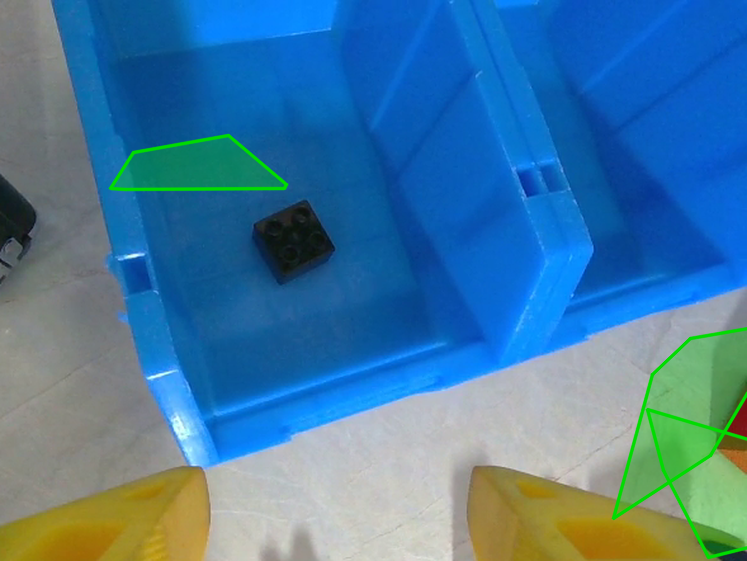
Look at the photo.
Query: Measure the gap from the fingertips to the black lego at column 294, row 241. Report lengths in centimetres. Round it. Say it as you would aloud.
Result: eighteen centimetres
